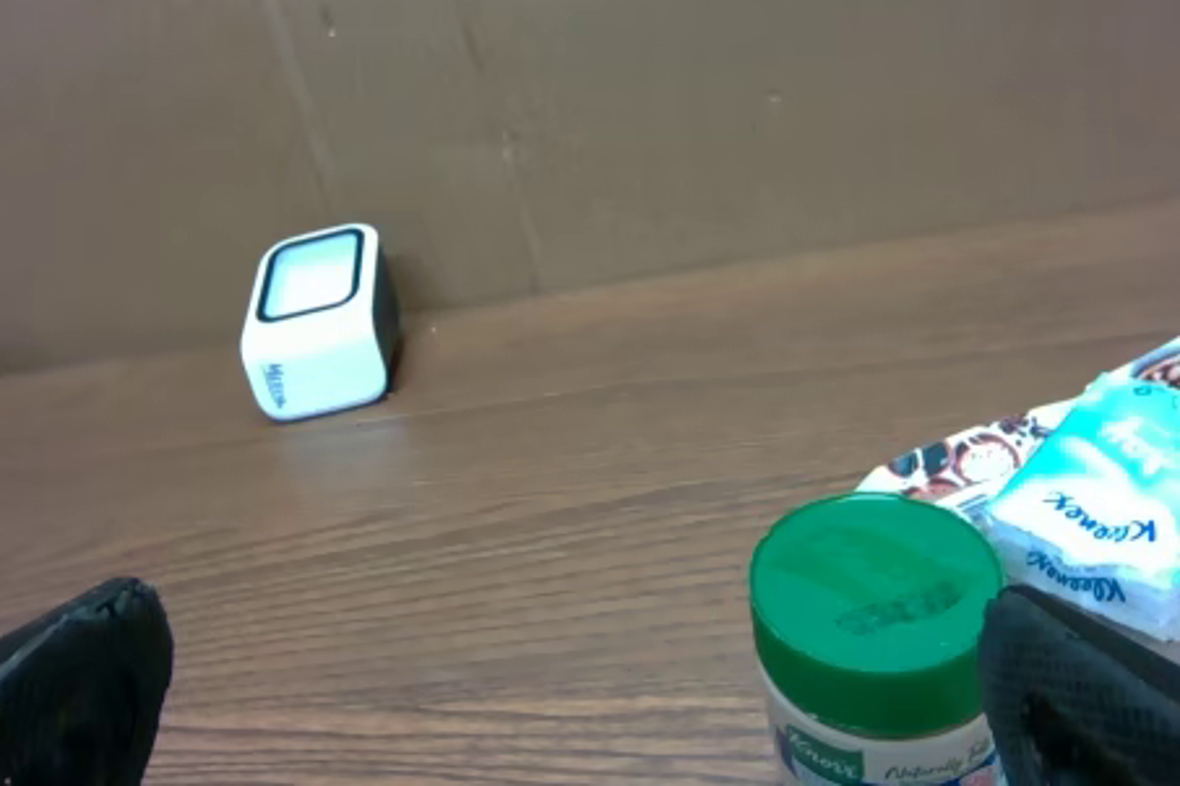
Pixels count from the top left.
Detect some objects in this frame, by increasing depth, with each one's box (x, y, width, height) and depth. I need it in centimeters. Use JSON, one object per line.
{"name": "jar with green lid", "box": [750, 495, 255, 291], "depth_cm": 21.1}
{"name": "small white cube device", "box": [240, 224, 161, 198], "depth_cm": 53.2}

